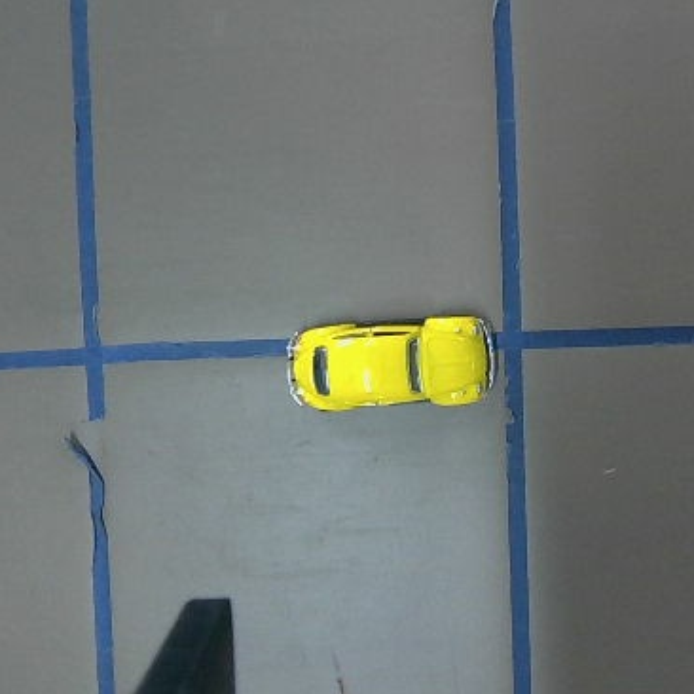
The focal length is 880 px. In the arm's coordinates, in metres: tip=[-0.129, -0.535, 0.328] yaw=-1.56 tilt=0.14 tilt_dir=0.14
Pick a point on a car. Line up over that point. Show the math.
Car: pixel (387, 365)
Going straight down, the gripper lands at: (465, 424)
Offset right in the image ≈ -0.041 m
Offset up in the image ≈ 0.035 m
Image right, in the arm's axes = (cos(yaw), sin(yaw)) = (cos(-1.56), sin(-1.56)) = (0.011, -1.000)
Image up, in the arm's axes = (-sin(yaw), cos(yaw)) = (1.000, 0.011)
Move = offset right * image right + offset up * image up = -0.041 * (0.011, -1.000) + 0.035 * (1.000, 0.011) = (0.035, 0.041) m
Goal = tip + move = (-0.129, -0.535) + (0.035, 0.041) = (-0.094, -0.494) m
Distance to move = sqrt(0.035^2 + 0.041^2) = 0.054 m
Already lined up (within 0.02 m)? 0.054 >= 0.02, so no
